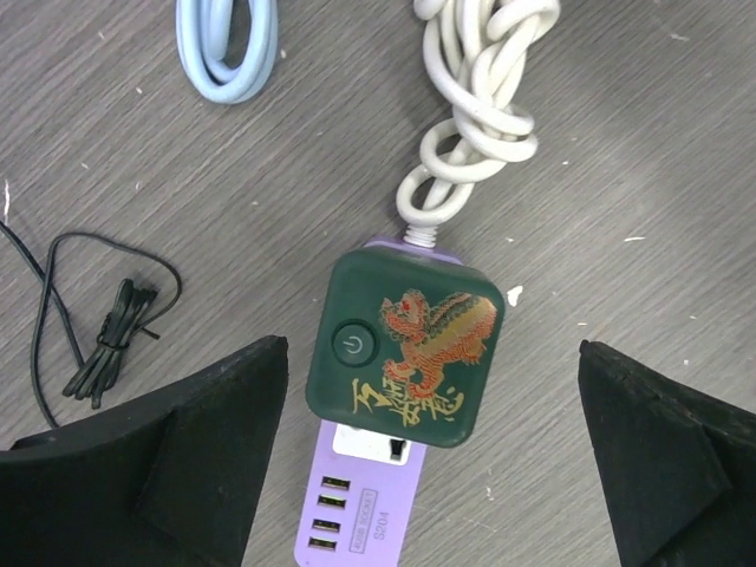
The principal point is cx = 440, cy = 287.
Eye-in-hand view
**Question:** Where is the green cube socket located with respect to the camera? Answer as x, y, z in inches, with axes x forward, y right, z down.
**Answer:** [6.2, -0.3, 0.3]

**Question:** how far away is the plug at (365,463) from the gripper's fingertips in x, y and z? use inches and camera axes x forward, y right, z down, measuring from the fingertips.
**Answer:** [3.2, -1.2, 2.4]

